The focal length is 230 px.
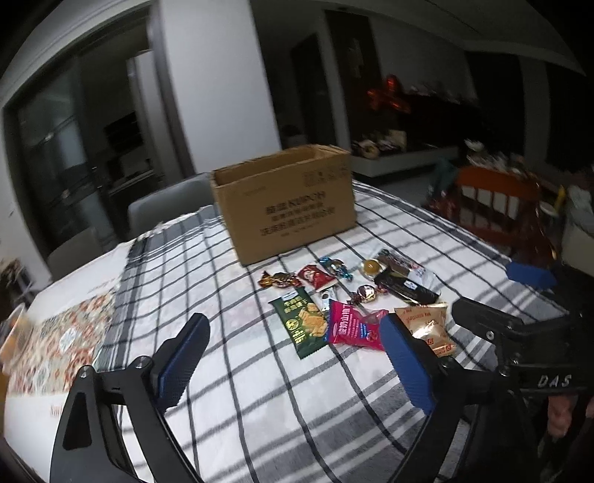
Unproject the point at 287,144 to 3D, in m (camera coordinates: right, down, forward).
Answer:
(-0.106, -1.723, 3.362)

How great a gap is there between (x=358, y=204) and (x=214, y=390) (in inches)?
18.61

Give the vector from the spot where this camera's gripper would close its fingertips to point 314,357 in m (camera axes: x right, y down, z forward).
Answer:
(0.023, 0.080, 0.100)

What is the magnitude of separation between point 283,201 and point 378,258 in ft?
0.565

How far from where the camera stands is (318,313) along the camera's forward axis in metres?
0.262

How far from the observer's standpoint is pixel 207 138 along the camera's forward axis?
1.242 m

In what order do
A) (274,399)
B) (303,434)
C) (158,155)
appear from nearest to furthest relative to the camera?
1. (303,434)
2. (274,399)
3. (158,155)

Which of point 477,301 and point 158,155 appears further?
point 158,155

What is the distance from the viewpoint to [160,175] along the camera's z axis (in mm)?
1436

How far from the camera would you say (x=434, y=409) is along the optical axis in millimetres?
48

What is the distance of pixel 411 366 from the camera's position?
0.242ft

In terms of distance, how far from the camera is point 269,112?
1.306 m

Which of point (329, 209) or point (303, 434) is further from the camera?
point (329, 209)

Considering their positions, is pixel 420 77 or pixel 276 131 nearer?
pixel 276 131

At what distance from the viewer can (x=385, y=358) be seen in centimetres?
21.0

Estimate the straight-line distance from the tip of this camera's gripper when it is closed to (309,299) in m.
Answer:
0.154

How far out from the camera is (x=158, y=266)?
461 mm

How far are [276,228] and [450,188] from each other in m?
0.519

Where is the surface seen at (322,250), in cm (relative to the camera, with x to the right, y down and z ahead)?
(4.9, -0.4, 39.5)

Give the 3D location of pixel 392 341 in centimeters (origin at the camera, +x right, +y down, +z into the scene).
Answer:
(4.7, 4.2, 9.5)

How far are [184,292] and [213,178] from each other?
207 mm

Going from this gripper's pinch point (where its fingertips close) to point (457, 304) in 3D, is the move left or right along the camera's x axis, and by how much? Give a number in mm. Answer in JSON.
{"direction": "right", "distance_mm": 103}

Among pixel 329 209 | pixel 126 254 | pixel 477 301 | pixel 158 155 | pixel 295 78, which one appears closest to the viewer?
pixel 477 301

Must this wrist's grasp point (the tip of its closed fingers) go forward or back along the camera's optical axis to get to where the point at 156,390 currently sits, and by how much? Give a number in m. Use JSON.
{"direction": "back", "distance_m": 0.072}

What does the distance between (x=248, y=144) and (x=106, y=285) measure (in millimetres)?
1234

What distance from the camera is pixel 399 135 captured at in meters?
2.260

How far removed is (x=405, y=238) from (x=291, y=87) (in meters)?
3.680
